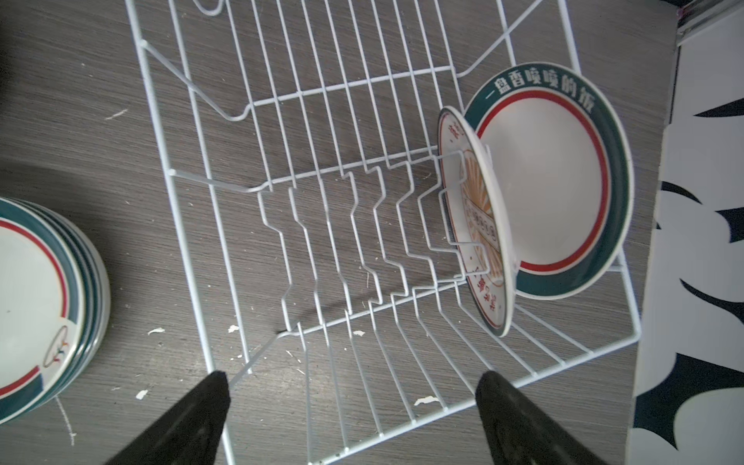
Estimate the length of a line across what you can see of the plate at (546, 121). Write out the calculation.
Real size: about 15.3 cm
Edges: (526, 63), (592, 283)
Size in the image = sqrt((592 - 526)^2 + (283 - 63)^2) = 230 px
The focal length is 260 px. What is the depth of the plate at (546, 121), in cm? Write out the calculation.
Depth = focal length * real size / size in the image = 260 * 15.3 / 230 = 17.3 cm
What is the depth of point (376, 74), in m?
0.30
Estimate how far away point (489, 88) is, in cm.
21.7
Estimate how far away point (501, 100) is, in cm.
21.3
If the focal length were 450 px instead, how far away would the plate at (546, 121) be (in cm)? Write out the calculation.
Depth = focal length * real size / size in the image = 450 * 15.3 / 230 = 29.9 cm
